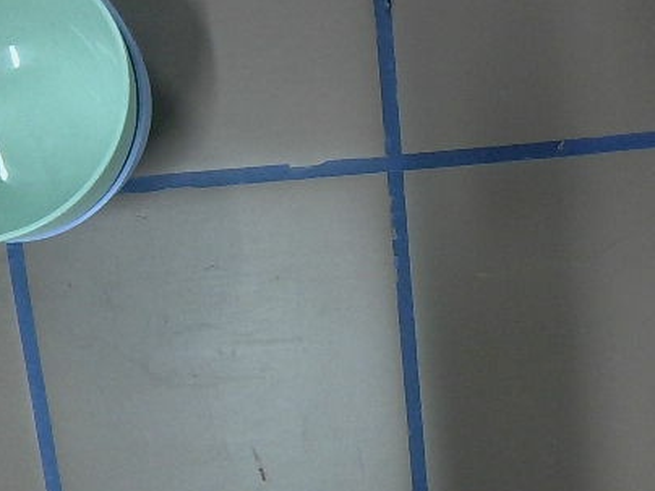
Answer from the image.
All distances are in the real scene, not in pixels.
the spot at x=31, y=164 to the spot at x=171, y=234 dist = 0.090 meters
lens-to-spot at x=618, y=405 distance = 0.469 meters
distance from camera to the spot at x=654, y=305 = 0.459 meters
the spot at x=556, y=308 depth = 0.464 meters
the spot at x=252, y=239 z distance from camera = 0.474 meters
